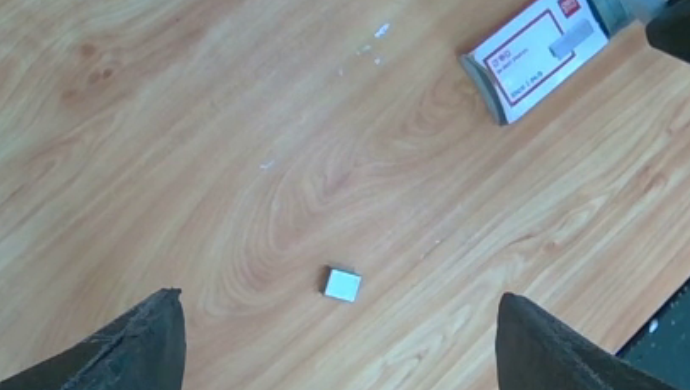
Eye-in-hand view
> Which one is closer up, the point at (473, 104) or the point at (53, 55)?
The point at (53, 55).
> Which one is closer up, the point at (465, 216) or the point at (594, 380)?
The point at (594, 380).
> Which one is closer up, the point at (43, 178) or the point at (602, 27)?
The point at (43, 178).
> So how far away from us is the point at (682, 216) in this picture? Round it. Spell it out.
Forty centimetres.
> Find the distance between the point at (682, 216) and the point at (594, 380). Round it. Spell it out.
Thirty-three centimetres.
